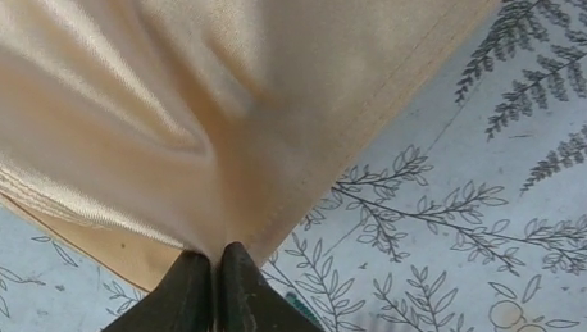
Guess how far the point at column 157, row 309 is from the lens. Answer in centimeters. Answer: Approximately 9.3 centimeters.
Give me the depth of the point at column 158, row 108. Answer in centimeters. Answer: Approximately 14.4 centimeters.
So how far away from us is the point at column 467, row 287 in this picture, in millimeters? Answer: Approximately 168 millimeters.
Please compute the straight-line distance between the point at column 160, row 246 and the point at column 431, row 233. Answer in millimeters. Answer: Approximately 77 millimeters.
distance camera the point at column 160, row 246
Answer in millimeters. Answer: Approximately 157 millimeters.
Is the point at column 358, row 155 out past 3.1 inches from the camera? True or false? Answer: True.
